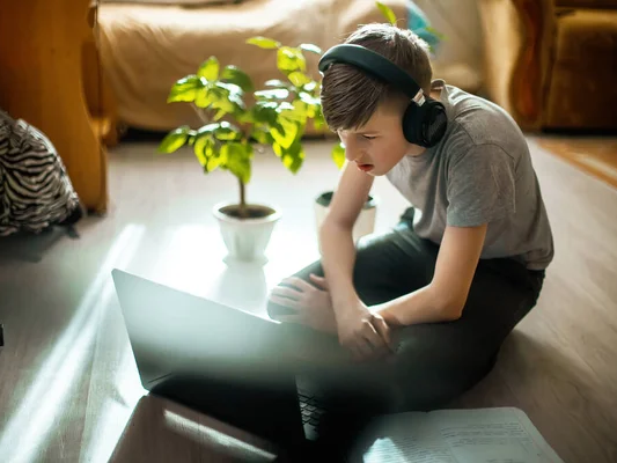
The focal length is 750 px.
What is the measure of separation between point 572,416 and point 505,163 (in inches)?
19.0

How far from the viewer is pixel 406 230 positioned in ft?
5.00

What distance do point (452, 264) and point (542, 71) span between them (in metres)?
2.10

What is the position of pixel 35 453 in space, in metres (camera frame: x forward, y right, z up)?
(1.17, -0.43, -0.35)

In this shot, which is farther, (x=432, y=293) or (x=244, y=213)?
(x=244, y=213)

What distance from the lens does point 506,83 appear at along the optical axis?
3.08 meters

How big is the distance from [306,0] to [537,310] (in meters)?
1.67

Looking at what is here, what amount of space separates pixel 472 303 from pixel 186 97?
0.77 metres

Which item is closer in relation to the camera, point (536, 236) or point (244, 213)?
point (536, 236)

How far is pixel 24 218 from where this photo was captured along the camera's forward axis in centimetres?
188

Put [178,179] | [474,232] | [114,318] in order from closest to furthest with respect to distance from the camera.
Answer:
1. [474,232]
2. [114,318]
3. [178,179]

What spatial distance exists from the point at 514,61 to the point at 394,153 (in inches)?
81.9

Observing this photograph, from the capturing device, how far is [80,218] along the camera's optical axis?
201cm

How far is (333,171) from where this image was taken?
8.52 ft

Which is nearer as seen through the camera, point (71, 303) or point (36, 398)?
point (36, 398)

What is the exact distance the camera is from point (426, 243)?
147 cm

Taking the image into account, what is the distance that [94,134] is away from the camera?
2011mm

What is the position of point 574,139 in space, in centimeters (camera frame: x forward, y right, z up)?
(307, 109, 38)

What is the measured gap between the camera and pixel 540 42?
3.01 m

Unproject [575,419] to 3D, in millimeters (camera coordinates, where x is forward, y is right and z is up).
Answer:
(1310, 468, -329)

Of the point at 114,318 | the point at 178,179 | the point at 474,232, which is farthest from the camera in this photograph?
the point at 178,179

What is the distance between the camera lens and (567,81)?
302cm

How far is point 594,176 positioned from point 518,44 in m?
0.71
